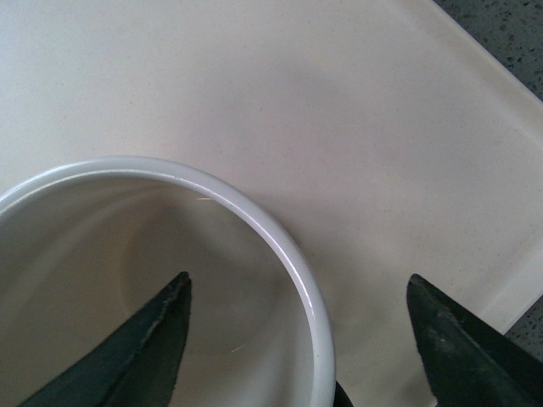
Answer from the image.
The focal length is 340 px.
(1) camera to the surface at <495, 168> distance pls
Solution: Around 6.3 inches.
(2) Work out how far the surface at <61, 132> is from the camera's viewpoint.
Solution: I'd estimate 6.2 inches.
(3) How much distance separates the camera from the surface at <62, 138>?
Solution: 6.2 inches from the camera.
